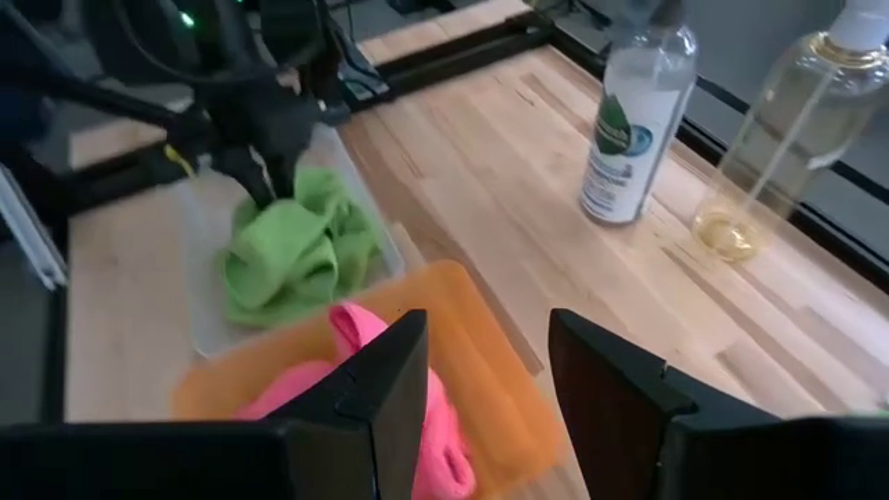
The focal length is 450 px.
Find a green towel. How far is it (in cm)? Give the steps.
Location: (303, 247)
Edge pixels: (223, 281), (361, 212)
Span in pixels = √((361 - 223)² + (281 - 212)²) = 154 px
Physical span ≈ 14.3 cm
Distance from the camera = focal length × physical span / span in pixels = 450 × 14.3 / 154 = 41.8 cm
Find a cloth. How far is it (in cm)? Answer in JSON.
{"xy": [446, 477], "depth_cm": 28.9}
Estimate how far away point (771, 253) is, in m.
0.460
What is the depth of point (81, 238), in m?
0.553
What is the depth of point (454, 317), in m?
0.440
